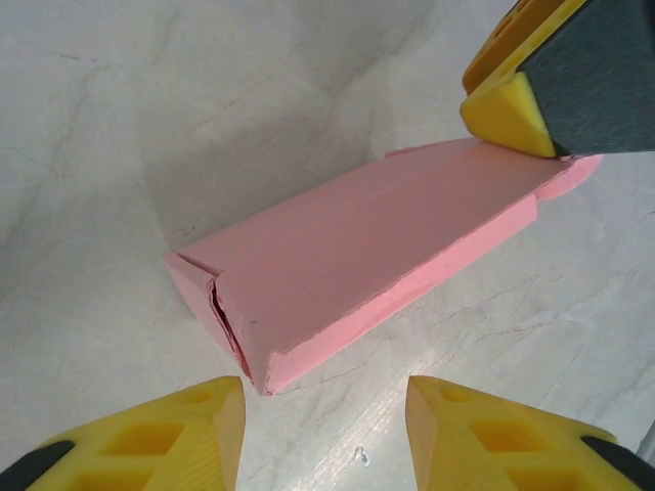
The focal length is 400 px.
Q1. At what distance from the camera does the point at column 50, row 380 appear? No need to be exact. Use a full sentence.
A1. The distance between the lens and the point at column 50, row 380 is 19 cm.

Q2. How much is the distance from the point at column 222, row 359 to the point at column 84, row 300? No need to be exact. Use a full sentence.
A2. Measured in 3D, the distance from the point at column 222, row 359 to the point at column 84, row 300 is 8 cm.

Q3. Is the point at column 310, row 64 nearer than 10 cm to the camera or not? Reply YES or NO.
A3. NO

